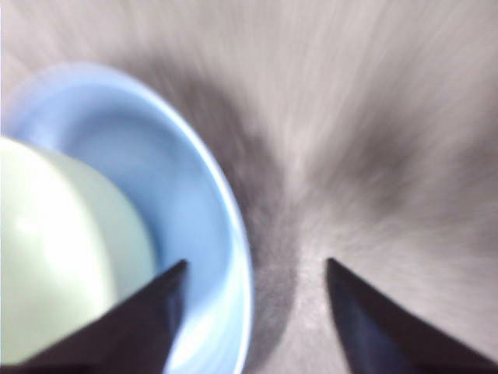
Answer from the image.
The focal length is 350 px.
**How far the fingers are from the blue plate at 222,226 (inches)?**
1.8in

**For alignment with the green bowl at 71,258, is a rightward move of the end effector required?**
No

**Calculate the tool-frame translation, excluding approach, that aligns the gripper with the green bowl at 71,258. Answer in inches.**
Left 3.7in and down 1.0in

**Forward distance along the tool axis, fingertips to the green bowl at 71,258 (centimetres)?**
4.8cm

